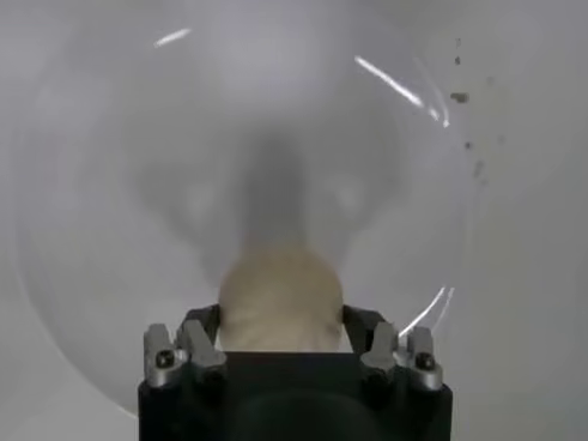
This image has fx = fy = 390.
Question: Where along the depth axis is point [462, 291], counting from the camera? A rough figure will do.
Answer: It's about 31 centimetres away.

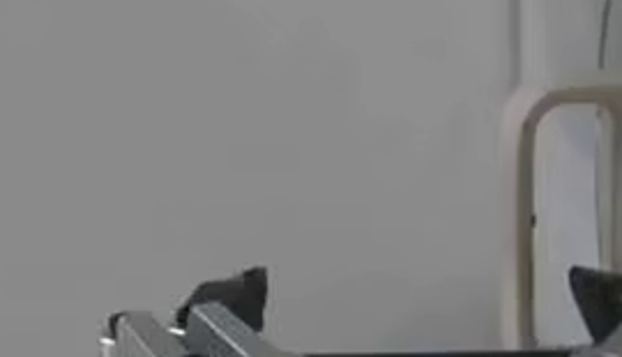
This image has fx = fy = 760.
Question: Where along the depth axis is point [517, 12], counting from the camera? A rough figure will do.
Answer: It's about 58 centimetres away.

